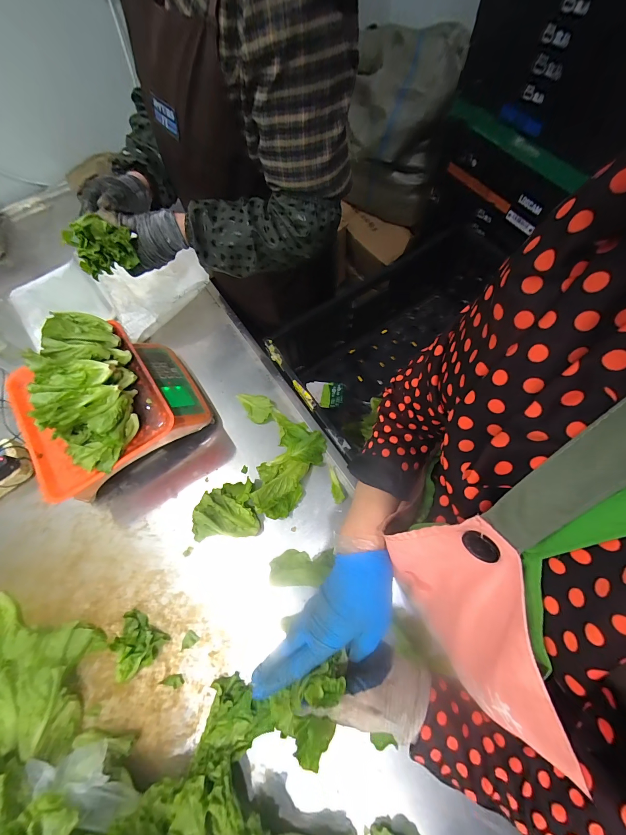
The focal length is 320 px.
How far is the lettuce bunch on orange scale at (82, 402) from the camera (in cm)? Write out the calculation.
Opposite edges: (76, 312), (90, 471)
Physical size ≈ 26.7 cm
Size in the image = √((90 - 76)² + (471 - 312)²) = 160 px
Depth = focal length × physical size / size in the image = 320 × 26.7 / 160 = 53.4 cm
